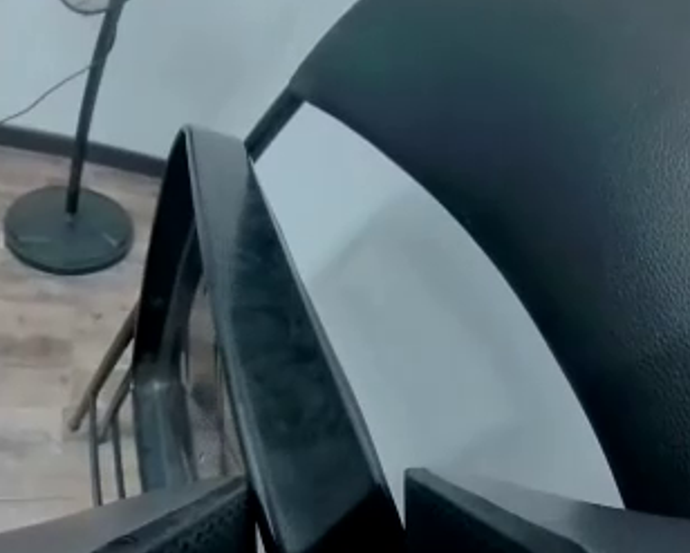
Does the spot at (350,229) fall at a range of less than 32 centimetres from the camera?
No.
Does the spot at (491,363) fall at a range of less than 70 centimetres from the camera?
Yes.
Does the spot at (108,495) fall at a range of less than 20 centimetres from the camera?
No.
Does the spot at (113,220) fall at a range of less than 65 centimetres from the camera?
No.
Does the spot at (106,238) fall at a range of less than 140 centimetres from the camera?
Yes.
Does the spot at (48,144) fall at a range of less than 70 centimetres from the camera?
No.
